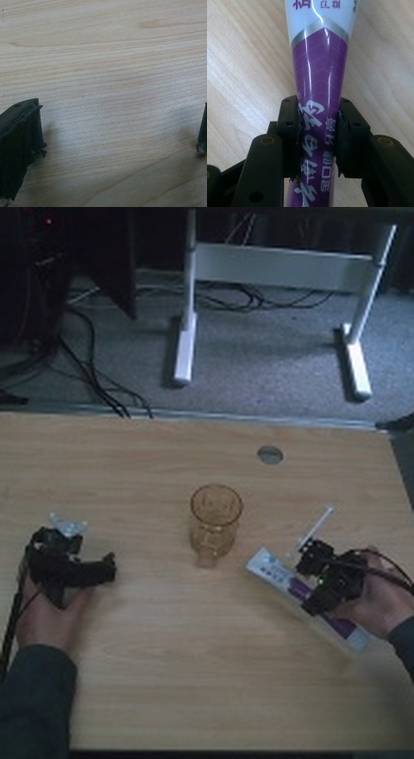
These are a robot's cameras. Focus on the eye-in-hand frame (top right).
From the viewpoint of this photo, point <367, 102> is 145 millimeters away.
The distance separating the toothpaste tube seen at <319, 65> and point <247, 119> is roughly 92 millimeters.
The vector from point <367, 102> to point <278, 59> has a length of 73 millimeters.
